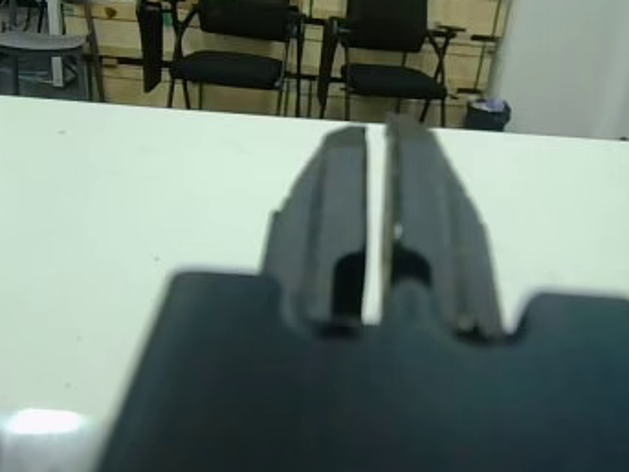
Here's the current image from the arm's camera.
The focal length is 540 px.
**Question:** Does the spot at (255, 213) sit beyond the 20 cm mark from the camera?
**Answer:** Yep.

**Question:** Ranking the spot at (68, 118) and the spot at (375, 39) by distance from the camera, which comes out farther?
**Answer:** spot at (375, 39)

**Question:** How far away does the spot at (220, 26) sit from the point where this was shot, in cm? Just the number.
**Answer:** 230.8

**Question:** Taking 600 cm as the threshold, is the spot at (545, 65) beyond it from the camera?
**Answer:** Nope.

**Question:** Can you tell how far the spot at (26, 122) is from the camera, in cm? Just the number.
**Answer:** 61.0

